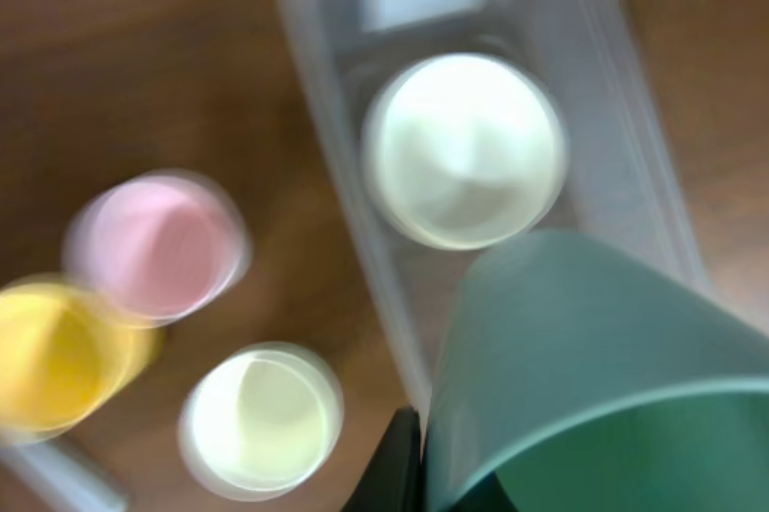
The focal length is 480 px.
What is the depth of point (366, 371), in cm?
35.0
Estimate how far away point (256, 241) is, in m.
0.34
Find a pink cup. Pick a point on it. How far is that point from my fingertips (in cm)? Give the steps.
Where the fingertips would meet: pixel (429, 431), depth ≈ 9.5 cm
Pink cup: pixel (159, 247), depth ≈ 26.7 cm
Ahead = object depth - fingertip depth = 26.7 - 9.5 = 17.2 cm
Right of the fingertips ≈ -15.4 cm
Down from the fingertips ≈ -4.3 cm
Straight-line distance = sqrt(ahead^2 + right^2 + down^2) = sqrt(17.2^2 + (-15.4)^2 + (-4.3)^2) = 23.5 cm
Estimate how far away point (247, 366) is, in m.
0.26
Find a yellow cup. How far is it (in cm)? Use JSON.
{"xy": [31, 358], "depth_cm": 25.8}
